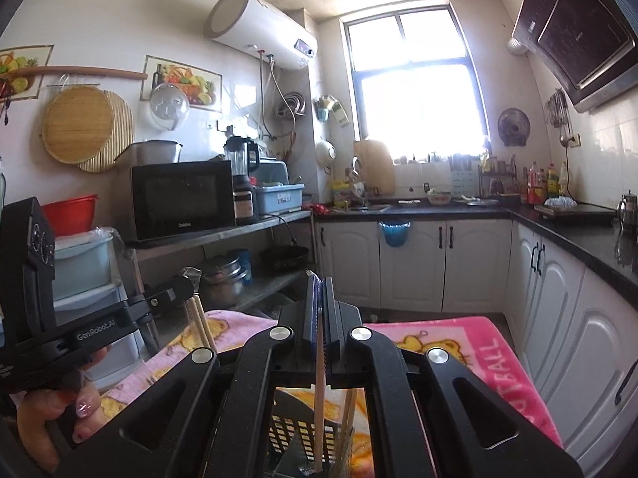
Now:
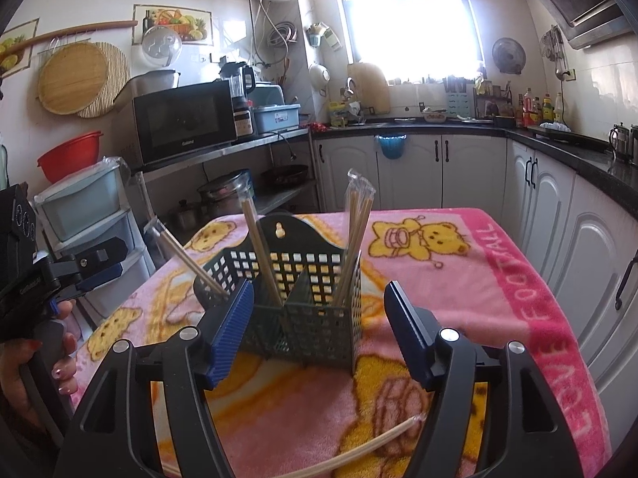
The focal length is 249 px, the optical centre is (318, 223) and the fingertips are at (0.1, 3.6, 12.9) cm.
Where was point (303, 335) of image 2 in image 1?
out of view
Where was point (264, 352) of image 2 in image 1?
out of view
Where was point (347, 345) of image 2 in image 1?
out of view
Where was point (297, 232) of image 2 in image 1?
[286, 405]
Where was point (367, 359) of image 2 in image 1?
out of view
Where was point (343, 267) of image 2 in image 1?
[336, 439]
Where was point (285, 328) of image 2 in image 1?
out of view
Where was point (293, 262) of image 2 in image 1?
[284, 424]
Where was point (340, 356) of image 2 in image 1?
out of view
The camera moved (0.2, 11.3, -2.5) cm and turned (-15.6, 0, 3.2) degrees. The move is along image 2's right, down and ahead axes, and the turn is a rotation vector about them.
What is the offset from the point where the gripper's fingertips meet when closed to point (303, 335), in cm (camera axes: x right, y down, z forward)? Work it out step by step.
Same point in image 1: out of view, so can't triangulate
Estimated depth ≈ 23.2 cm
Right of the camera ≈ -1.5 cm
Down from the camera ≈ 11.4 cm
From the fingertips = (right, down, depth) - fingertips = (-1.5, 11.4, 23.2) - (0.1, 3.6, 12.9) = (-1.6, 7.8, 10.3) cm
Between the fingers? no
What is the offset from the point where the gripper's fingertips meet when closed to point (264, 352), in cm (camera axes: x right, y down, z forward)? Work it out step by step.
Same point in image 1: out of view, so can't triangulate
Estimated depth ≈ 26.7 cm
Right of the camera ≈ -6.5 cm
Down from the camera ≈ 15.6 cm
From the fingertips = (right, down, depth) - fingertips = (-6.5, 15.6, 26.7) - (0.1, 3.6, 12.9) = (-6.6, 12.0, 13.8) cm
Between the fingers? no
